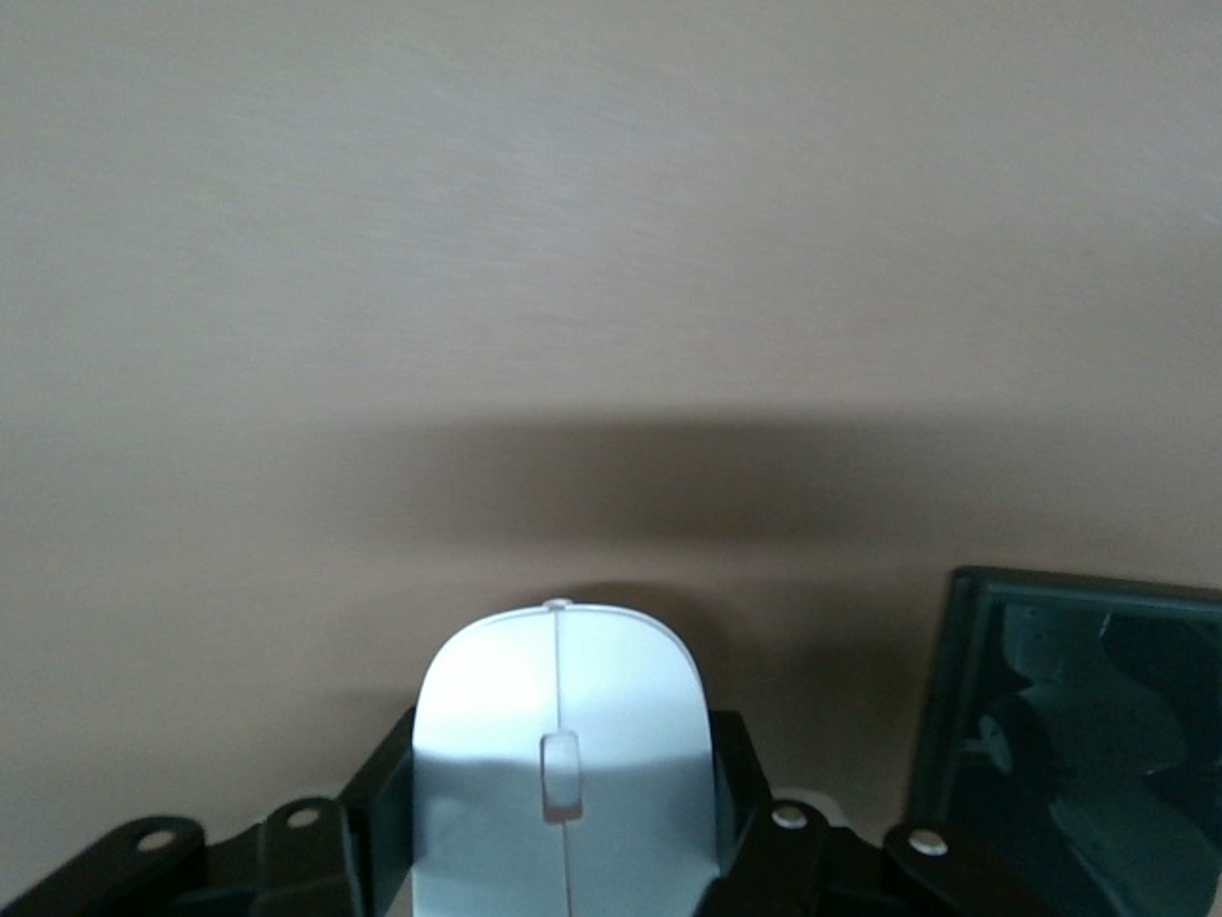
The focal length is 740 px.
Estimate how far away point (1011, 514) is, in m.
0.175
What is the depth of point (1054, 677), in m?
0.173
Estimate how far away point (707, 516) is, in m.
0.174
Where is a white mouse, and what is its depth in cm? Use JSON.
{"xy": [562, 746], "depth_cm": 13.5}
